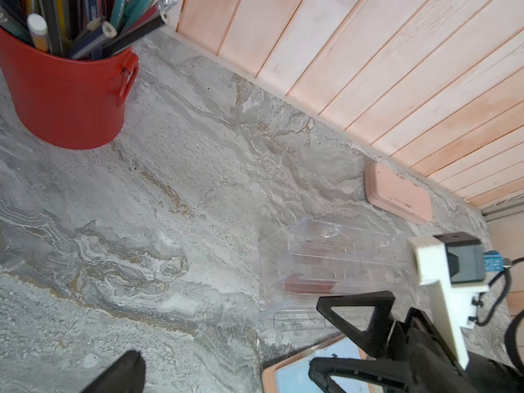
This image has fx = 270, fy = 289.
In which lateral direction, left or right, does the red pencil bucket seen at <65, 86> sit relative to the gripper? left
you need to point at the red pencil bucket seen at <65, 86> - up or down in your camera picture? up
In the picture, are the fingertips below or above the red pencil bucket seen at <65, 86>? below
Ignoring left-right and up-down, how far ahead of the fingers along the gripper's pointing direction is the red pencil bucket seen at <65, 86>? 14.8 centimeters
